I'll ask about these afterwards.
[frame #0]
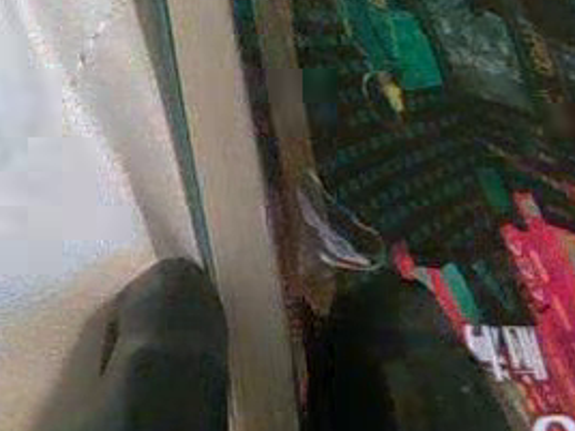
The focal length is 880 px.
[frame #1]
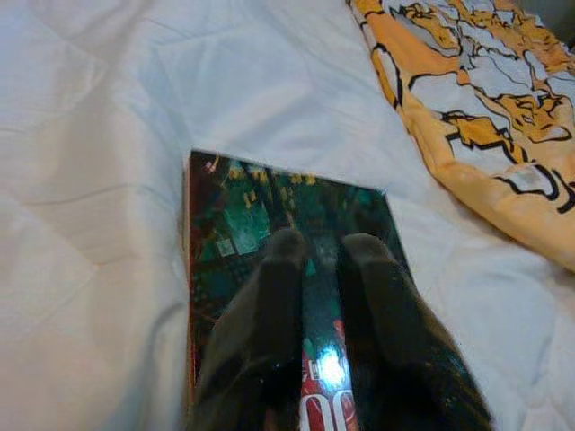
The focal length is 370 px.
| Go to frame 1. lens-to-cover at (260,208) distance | 20.8 centimetres |
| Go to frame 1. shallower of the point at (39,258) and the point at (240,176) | the point at (39,258) |
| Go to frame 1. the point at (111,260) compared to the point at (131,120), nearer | the point at (111,260) |
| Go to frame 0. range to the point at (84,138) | 10.9 centimetres |
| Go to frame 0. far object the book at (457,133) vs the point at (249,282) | the book at (457,133) |
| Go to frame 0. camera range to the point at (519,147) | 16.1 centimetres |
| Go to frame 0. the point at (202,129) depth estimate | 11.2 centimetres |
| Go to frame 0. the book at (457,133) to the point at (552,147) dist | 3.2 centimetres |
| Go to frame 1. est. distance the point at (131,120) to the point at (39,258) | 9.2 centimetres |
